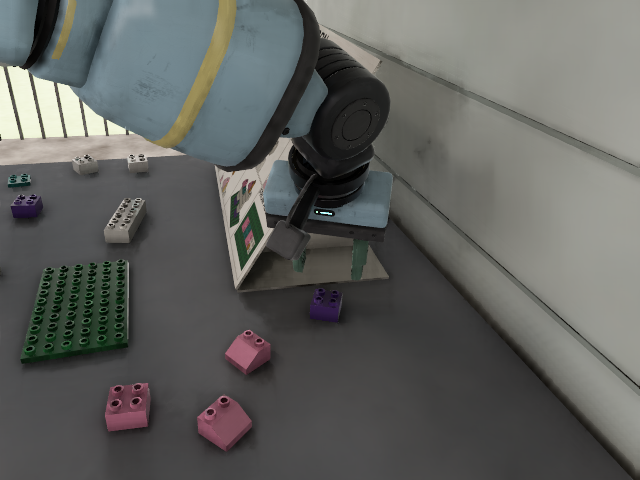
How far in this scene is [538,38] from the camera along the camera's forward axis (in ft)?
1.570

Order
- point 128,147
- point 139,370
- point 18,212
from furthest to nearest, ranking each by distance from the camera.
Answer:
1. point 128,147
2. point 18,212
3. point 139,370

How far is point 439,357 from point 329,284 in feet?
0.545

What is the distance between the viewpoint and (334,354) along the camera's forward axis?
52.4cm

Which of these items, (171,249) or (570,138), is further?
(171,249)

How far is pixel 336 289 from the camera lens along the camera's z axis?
2.048 ft

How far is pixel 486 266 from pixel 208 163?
22.35 inches

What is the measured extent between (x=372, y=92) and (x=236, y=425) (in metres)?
0.286

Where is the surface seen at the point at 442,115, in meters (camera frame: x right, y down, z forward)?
(0.154, -0.157, 0.648)

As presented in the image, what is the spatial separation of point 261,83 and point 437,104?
1.406 feet

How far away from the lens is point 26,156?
9.448 ft

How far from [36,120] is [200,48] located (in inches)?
579.04

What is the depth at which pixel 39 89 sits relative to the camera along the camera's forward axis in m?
15.392

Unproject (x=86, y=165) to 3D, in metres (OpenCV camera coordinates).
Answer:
(-0.399, -0.127, 0.878)

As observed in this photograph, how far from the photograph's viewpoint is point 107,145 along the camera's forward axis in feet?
10.172

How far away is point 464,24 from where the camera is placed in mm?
585

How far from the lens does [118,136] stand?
325.1cm

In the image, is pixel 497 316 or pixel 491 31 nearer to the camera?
pixel 491 31

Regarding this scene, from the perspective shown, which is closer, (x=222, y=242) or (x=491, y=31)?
(x=491, y=31)

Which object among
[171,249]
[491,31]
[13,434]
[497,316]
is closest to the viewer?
[13,434]

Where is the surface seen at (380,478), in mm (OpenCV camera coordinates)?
(47, 187, 403)

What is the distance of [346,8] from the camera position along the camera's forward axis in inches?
35.74

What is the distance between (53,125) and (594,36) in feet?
46.448
